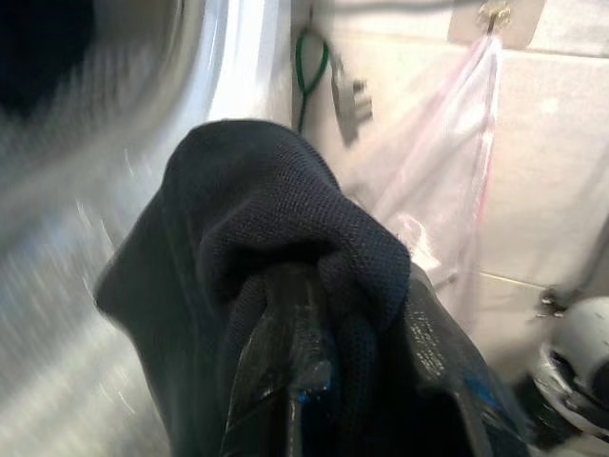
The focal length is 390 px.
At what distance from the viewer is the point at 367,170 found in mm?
497

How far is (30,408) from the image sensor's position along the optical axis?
180 mm

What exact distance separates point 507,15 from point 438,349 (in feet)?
1.461

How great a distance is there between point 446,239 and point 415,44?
0.220m

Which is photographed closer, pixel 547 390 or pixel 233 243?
pixel 233 243

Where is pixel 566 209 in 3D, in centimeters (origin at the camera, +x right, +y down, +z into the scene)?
(31.8, -2.3, 47.9)

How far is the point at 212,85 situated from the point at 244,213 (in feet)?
0.752

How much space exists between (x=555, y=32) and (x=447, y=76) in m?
0.106

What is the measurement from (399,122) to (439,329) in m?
0.435

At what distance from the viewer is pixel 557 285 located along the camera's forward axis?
20.96 inches

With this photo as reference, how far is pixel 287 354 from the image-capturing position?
6.0 cm

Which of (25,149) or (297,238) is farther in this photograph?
(25,149)

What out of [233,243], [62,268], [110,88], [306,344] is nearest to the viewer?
[306,344]

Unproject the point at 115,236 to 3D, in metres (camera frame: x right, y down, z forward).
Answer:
(-0.110, 0.004, 0.221)

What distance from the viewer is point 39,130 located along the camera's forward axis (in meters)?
0.226

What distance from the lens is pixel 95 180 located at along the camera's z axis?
0.688ft

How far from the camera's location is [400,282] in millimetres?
68

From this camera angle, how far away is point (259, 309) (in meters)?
0.077

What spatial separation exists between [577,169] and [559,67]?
0.122 m

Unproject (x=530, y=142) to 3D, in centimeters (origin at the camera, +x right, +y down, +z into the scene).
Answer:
(25.7, -10.0, 44.9)

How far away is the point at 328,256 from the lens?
7.2cm

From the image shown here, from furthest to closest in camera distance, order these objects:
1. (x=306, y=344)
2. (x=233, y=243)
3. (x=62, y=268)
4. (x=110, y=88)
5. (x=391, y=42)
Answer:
(x=391, y=42) > (x=110, y=88) > (x=62, y=268) > (x=233, y=243) > (x=306, y=344)

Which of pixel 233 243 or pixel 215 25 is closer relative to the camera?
pixel 233 243
